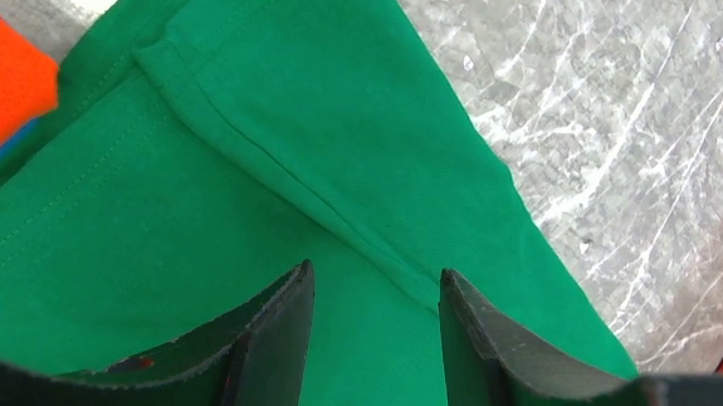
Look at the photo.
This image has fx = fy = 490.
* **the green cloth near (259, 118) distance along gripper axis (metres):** 0.085
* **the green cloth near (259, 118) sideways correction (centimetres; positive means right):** -5.3
